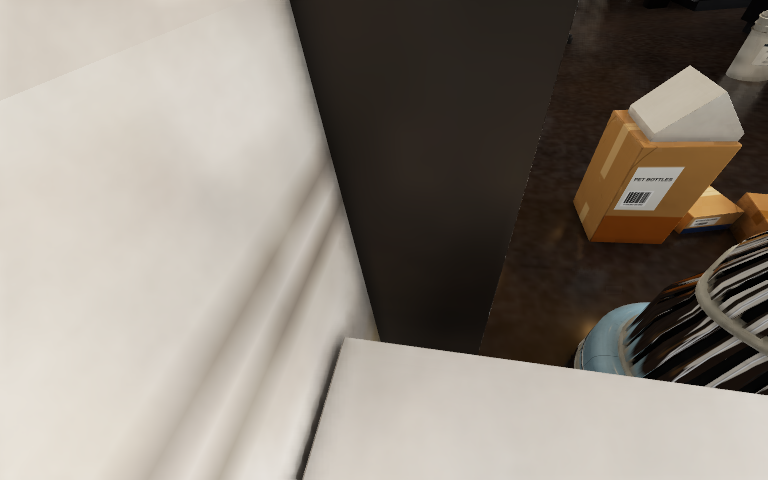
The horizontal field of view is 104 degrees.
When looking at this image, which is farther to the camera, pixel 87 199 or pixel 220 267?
pixel 220 267

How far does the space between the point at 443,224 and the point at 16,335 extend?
0.381 metres

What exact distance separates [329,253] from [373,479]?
0.256 meters

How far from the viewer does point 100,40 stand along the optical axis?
12.8 cm

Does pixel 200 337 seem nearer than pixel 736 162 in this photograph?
Yes

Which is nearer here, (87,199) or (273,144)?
(87,199)

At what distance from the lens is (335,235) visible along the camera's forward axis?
41.0 centimetres

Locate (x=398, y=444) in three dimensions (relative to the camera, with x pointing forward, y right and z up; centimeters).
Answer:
(34.1, 1.6, -23.2)

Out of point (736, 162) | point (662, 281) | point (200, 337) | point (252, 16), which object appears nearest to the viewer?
point (200, 337)

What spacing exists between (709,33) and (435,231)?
15.503ft

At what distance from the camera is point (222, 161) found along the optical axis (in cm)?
20.1

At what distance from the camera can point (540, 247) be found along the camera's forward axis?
1442 millimetres

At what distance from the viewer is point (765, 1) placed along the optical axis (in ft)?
8.995

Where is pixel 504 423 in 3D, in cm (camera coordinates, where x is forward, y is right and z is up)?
(34.4, 13.8, -21.0)

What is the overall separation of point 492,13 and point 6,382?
1.140 ft

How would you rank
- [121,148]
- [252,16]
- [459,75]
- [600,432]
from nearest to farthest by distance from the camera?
1. [121,148]
2. [252,16]
3. [459,75]
4. [600,432]

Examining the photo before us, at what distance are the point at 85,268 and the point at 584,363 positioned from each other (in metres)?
1.157

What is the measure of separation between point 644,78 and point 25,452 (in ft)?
12.089

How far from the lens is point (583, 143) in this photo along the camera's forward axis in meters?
1.996

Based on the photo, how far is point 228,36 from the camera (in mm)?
199

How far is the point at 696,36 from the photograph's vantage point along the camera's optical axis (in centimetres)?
308.0

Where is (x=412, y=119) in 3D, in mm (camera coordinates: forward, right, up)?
(317, 30, 127)

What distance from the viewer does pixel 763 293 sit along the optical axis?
1.684 feet
